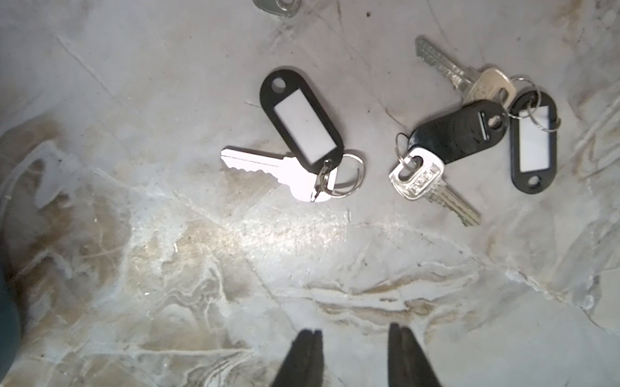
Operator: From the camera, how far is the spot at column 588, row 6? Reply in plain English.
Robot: From the viewpoint of this photo, the spot at column 588, row 6 is 14.3cm away.
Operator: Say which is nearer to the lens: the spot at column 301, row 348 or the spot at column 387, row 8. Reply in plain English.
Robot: Of the two, the spot at column 301, row 348 and the spot at column 387, row 8, the one nearest the camera is the spot at column 301, row 348.
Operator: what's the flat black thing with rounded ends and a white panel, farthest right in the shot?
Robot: a key tag
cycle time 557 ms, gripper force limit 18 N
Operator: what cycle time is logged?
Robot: The logged cycle time is 557 ms.
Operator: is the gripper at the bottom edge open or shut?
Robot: It's open, with a gap between the two fingers.
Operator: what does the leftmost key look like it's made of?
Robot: metal
